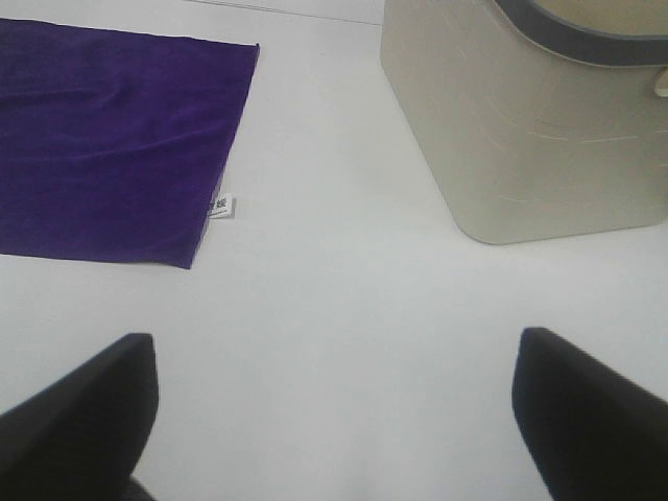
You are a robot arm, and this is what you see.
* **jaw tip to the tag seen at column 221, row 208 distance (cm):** 33.1
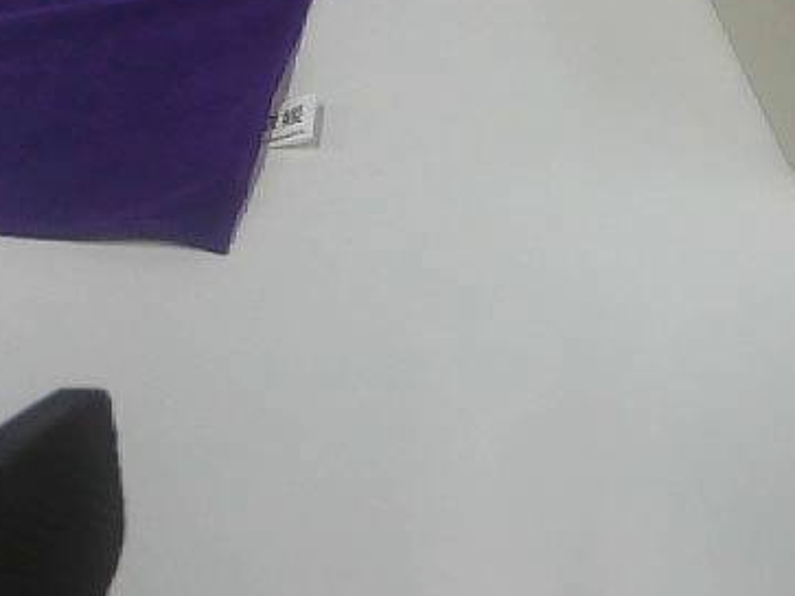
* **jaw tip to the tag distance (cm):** 33.5
